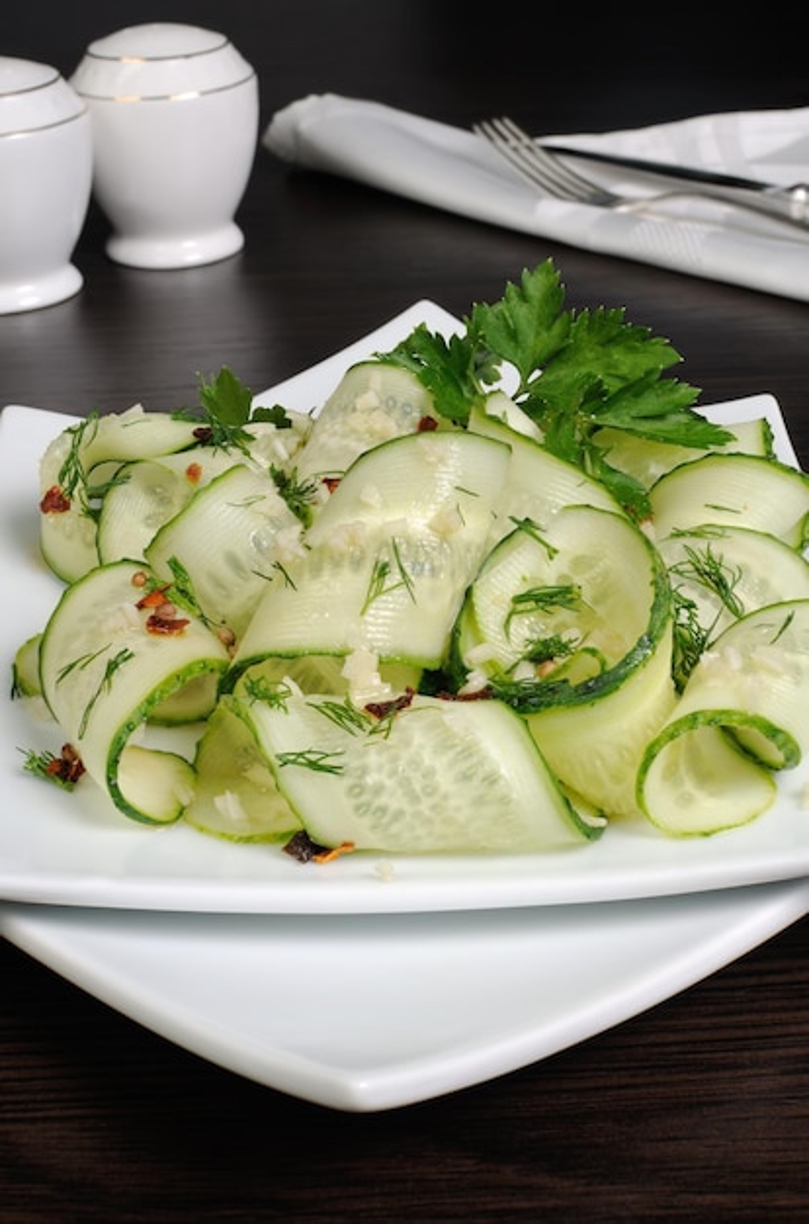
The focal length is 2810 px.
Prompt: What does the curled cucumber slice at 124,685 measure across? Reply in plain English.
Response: The real width of the curled cucumber slice at 124,685 is roughly 0.037 metres.

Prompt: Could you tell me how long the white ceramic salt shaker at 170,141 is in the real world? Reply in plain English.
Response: Along its longest axis, the white ceramic salt shaker at 170,141 measures 0.078 metres.

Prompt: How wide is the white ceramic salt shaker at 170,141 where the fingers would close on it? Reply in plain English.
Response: The width across the white ceramic salt shaker at 170,141 works out to 0.052 metres.

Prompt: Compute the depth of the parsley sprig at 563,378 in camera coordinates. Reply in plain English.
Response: Measured from the camera, the parsley sprig at 563,378 is 0.639 metres away.

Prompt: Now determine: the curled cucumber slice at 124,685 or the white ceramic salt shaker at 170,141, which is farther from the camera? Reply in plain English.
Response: Of the two, the curled cucumber slice at 124,685 and the white ceramic salt shaker at 170,141, the farther is the white ceramic salt shaker.

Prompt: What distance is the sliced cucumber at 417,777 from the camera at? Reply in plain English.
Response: Judging by eye, the sliced cucumber at 417,777 is 0.544 metres from the camera.

